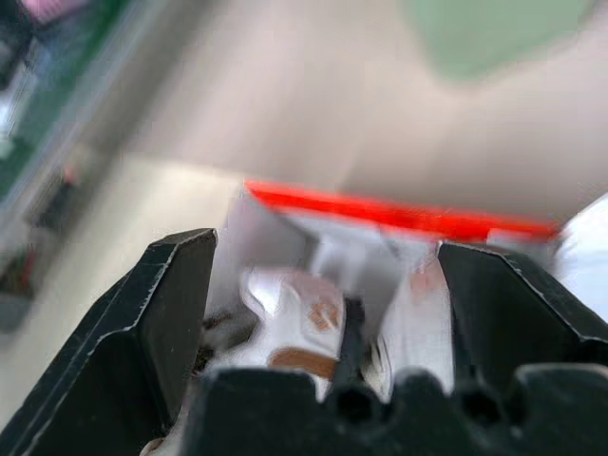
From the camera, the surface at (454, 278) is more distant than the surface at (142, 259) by 24 millimeters.
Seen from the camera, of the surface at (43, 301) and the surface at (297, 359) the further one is the surface at (43, 301).
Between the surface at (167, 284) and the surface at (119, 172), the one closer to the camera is the surface at (167, 284).
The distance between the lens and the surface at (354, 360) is 179 millimeters.
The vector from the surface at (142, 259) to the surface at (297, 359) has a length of 118 millimeters.
